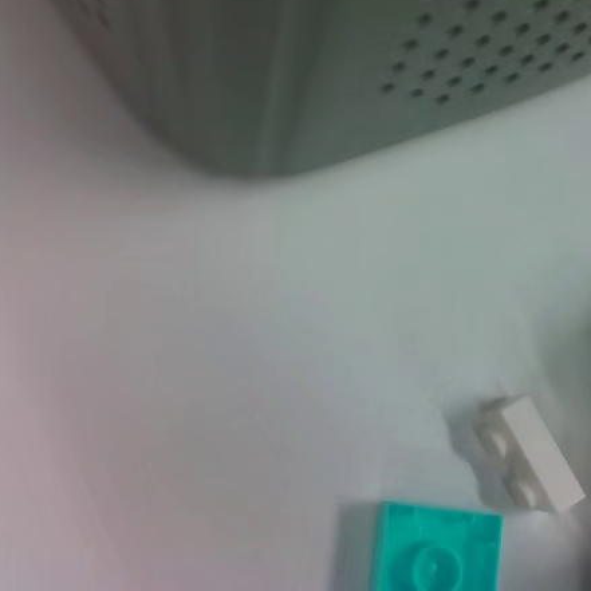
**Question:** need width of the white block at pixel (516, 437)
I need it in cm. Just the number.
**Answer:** 1.5

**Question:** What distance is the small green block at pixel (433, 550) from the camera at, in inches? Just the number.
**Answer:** 8.3

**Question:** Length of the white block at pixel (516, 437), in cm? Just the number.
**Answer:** 3.1

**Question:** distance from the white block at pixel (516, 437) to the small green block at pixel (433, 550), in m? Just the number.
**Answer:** 0.036

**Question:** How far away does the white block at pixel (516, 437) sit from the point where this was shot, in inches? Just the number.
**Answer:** 8.5

